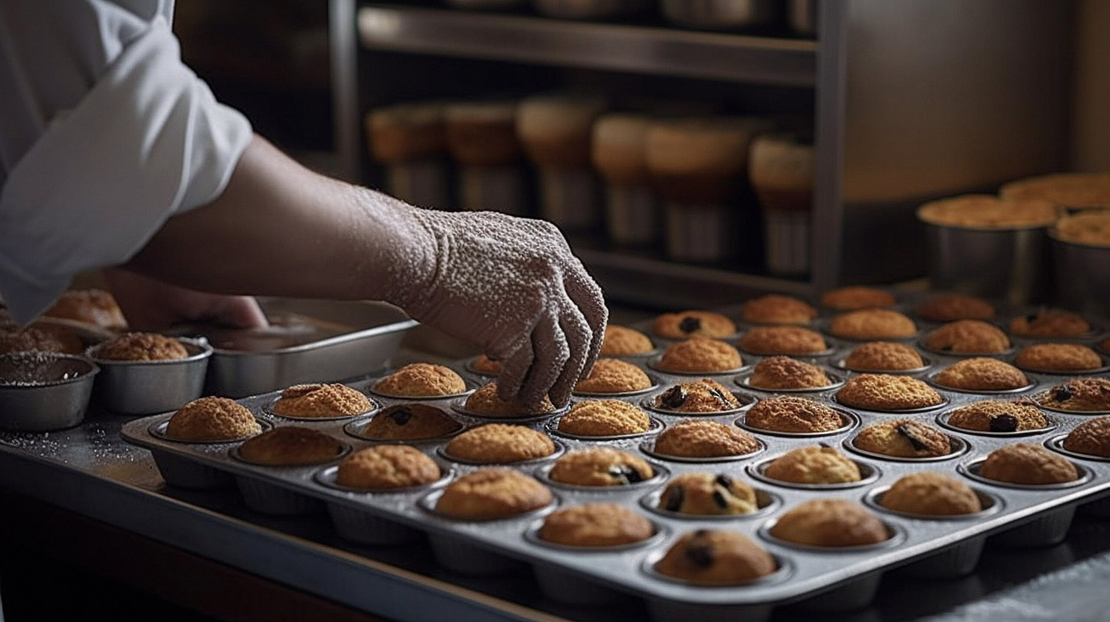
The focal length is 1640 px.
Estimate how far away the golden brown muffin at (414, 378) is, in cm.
223.8
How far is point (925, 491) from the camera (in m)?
1.69
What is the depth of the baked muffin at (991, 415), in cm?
201.0
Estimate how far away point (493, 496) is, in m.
1.69
